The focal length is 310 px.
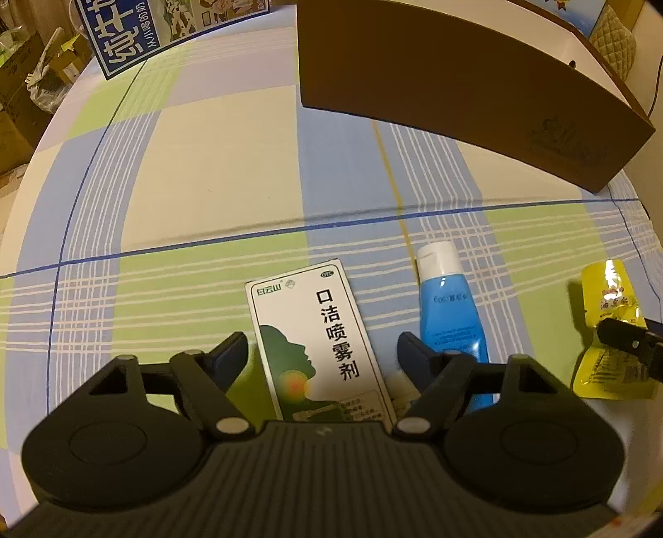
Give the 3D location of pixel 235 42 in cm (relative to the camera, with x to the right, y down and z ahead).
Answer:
(-12.1, -30.1, 33.2)

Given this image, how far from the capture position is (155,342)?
7.01 inches

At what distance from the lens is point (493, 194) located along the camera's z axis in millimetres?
233

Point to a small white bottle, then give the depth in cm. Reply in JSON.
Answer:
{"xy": [399, 389], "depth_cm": 17.1}

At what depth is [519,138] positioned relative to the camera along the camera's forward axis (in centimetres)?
22.8

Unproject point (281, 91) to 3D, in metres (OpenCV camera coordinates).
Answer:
(-0.043, -0.175, 0.280)

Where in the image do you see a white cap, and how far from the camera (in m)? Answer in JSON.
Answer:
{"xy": [440, 260], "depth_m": 0.179}

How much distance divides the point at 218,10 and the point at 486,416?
532 millimetres

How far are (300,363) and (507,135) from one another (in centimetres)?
26.0

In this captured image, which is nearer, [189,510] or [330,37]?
[189,510]

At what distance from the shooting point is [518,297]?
0.196 meters

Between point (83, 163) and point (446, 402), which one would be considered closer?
point (446, 402)

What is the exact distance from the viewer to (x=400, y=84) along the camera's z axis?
0.221 meters

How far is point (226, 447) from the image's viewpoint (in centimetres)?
5.3

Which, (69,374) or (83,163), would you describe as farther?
(83,163)

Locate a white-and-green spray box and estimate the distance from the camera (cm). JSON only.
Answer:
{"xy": [319, 339], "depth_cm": 15.4}

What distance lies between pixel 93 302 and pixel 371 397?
8.17 inches

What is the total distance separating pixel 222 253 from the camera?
206 mm

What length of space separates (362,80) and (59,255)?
30.7 cm

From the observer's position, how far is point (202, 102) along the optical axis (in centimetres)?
27.4
